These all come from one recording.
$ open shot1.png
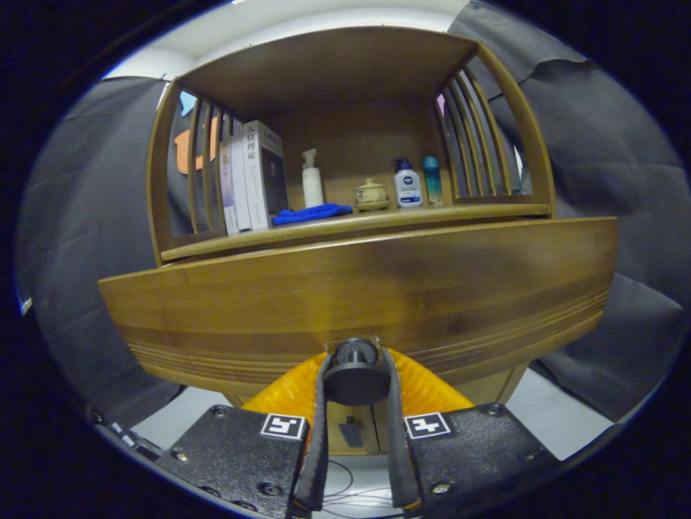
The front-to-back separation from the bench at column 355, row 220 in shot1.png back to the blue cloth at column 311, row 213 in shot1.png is 0.21 meters.
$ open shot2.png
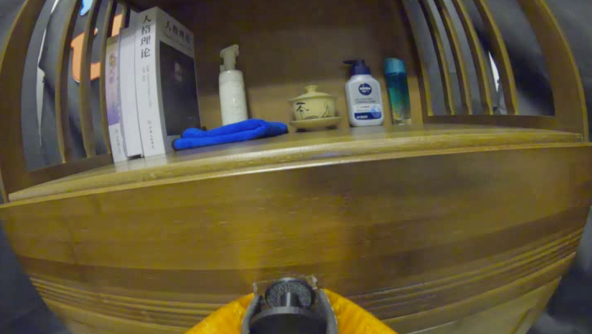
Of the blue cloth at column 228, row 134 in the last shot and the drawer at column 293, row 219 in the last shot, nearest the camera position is the drawer.
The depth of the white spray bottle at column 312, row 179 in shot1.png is 0.51 meters.
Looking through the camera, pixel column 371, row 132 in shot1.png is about 0.51 meters away.
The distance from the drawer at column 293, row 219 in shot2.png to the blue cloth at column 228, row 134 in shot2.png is 0.24 meters.
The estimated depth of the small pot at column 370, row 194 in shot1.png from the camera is 0.48 meters.
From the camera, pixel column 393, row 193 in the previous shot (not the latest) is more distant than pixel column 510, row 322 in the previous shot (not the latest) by 0.41 meters.
